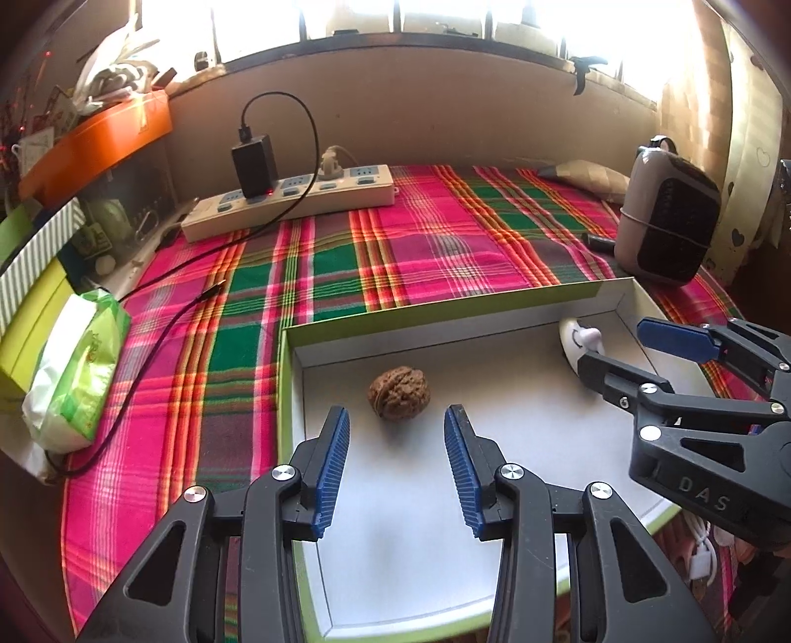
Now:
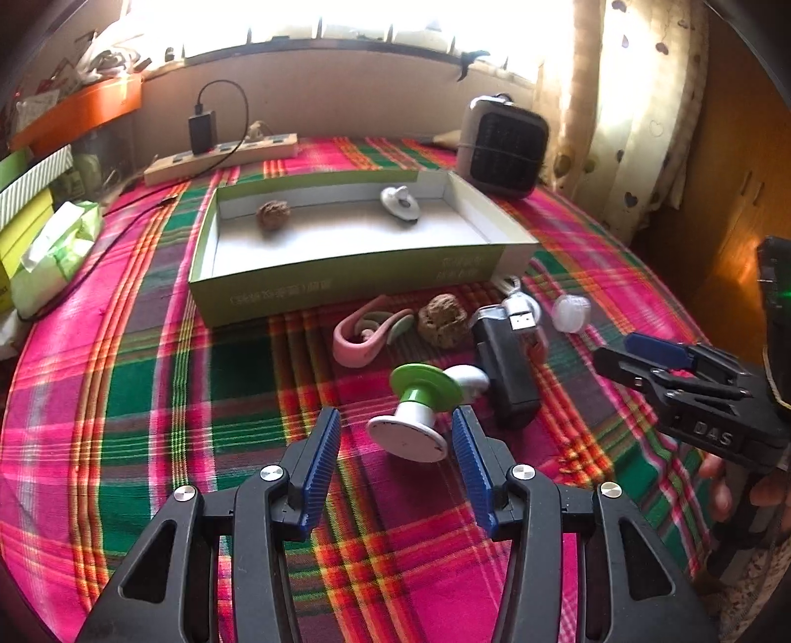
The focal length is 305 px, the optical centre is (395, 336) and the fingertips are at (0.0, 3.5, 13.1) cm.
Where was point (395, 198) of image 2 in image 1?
[585, 349]
